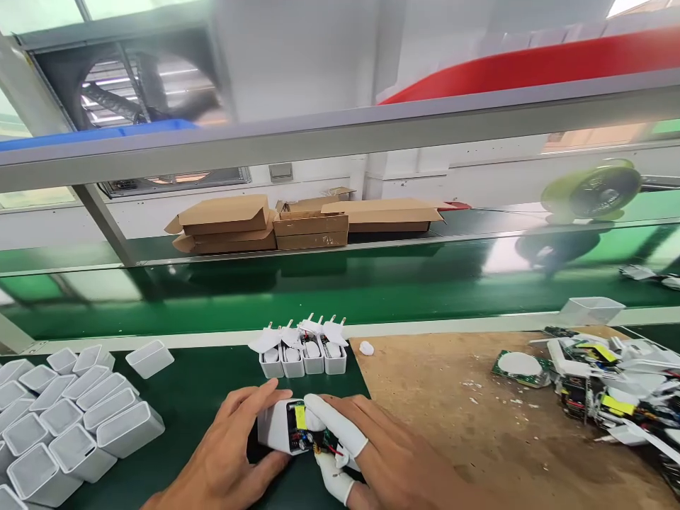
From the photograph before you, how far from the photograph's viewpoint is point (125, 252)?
2.168 feet

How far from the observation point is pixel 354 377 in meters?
0.39

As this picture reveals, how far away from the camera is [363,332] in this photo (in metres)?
0.47

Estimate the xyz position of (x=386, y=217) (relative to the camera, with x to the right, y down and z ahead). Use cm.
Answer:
(15.9, -18.8, 96.6)

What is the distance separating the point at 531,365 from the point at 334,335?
0.26 metres

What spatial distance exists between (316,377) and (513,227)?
1.13 m

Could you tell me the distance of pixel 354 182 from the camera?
2.08 meters

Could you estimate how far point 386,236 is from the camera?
100.6 centimetres

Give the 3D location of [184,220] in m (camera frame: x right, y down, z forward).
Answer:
(-0.480, -0.144, 0.637)

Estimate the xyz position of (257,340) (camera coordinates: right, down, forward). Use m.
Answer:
(-0.122, 0.173, 0.338)

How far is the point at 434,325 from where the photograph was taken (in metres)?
0.52

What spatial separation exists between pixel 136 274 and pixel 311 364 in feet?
2.89

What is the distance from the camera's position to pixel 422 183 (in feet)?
6.63

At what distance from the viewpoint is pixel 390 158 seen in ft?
5.91

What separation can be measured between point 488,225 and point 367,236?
54.2 cm

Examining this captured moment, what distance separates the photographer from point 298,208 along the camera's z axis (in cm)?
171.8
